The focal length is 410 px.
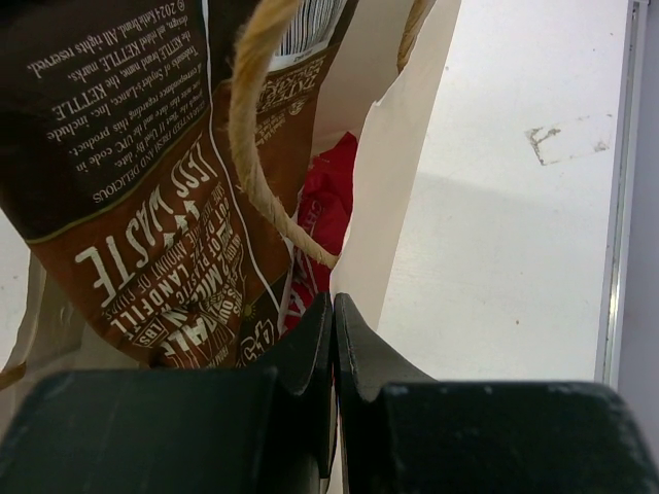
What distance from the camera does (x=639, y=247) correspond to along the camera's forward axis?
454 mm

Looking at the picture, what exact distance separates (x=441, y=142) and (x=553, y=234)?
16.1cm

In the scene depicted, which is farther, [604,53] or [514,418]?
[604,53]

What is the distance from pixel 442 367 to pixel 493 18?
408 millimetres

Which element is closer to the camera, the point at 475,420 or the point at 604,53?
the point at 475,420

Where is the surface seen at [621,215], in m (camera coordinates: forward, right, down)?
(0.459, 0.325, -0.043)

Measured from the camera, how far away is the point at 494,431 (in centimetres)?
3.1

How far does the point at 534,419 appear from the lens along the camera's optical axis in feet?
0.10

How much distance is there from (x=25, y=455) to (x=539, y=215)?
0.49 metres

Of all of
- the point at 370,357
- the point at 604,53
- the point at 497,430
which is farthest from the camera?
the point at 604,53

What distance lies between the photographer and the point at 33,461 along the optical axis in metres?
0.03

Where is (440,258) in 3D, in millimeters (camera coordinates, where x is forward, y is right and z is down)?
(435, 110, 6)

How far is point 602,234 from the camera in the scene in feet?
1.48

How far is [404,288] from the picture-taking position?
42.9 cm

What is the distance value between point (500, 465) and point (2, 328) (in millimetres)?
510

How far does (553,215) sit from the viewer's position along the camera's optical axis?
449 mm

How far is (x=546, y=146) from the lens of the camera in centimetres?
45.8
